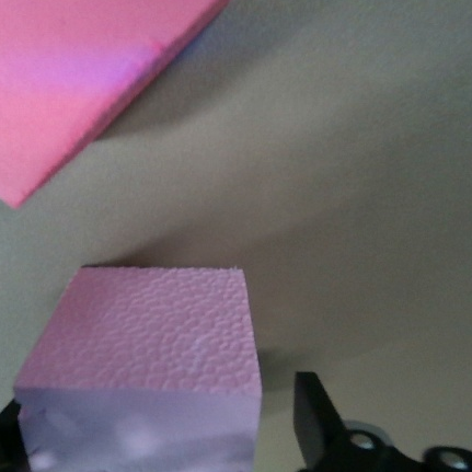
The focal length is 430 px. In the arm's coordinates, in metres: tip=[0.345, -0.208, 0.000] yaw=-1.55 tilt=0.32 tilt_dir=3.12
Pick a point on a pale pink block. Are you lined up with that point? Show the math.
Pale pink block: at (137, 389)
Where the gripper would land: (179, 376)
Offset right in the picture ≈ -0.004 m
Offset up in the picture ≈ 0.050 m (measured parallel to the ground, though from here the point appears below the landing spot)
Picture right, in the arm's axes = (cos(yaw), sin(yaw)) = (cos(-1.55), sin(-1.55)) = (0.021, -1.000)
Picture up, in the arm's axes = (-sin(yaw), cos(yaw)) = (1.000, 0.021)
Move = offset right × picture right + offset up × picture up = -0.004 × (0.021, -1.000) + 0.050 × (1.000, 0.021) = (0.050, 0.005) m
Goal = tip + move = (0.345, -0.208) + (0.050, 0.005) = (0.395, -0.203) m
Distance to move = √(0.050² + 0.005²) = 0.050 m
Lined up (within 0.02 m)? 0.050 ≥ 0.02, so no
